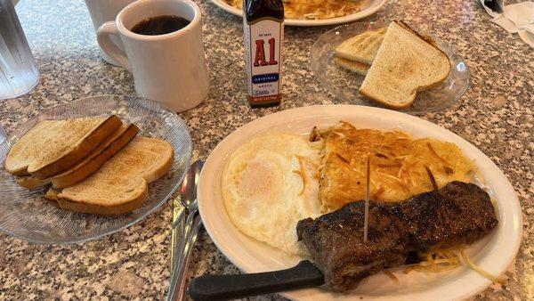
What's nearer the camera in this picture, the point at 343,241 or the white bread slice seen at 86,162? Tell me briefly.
The point at 343,241 is closer to the camera.

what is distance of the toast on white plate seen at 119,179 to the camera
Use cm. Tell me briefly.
Close to 51.2 centimeters.

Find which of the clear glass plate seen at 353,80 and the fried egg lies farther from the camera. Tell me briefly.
The clear glass plate is farther.

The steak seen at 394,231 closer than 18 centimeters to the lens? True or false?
false

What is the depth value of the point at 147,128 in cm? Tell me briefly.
Somewhere near 57.6 centimeters.

